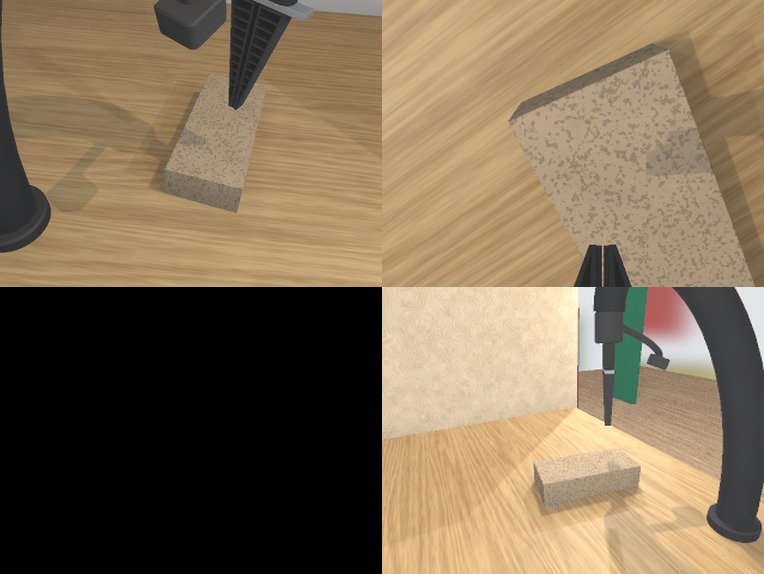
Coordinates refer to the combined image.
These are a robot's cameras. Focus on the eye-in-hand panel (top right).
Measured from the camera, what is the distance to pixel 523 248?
31.5cm

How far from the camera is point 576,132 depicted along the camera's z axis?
0.224 meters

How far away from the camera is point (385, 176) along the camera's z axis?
296mm

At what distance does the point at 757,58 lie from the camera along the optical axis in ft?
0.859

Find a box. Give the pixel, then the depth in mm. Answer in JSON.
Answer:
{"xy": [645, 201], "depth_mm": 238}

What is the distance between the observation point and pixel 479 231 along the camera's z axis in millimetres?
311

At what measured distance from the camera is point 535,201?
30.1cm

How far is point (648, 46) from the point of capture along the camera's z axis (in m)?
0.256
